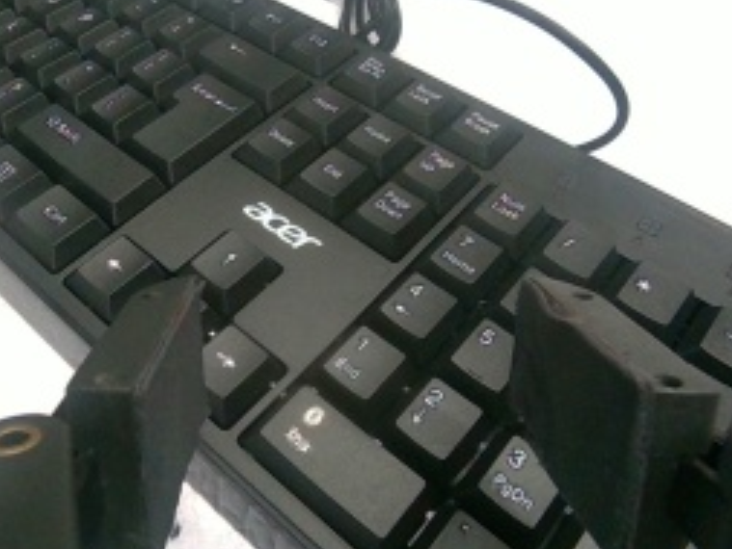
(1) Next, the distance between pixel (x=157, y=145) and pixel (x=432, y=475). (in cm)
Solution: 11.1
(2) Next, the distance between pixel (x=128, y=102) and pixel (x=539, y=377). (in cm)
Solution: 14.1
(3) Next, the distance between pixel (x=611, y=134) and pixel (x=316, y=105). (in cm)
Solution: 8.3
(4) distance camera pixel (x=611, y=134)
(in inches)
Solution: 7.2
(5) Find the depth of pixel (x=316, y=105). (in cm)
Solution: 17.9
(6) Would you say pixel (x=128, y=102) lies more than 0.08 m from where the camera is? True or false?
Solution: True
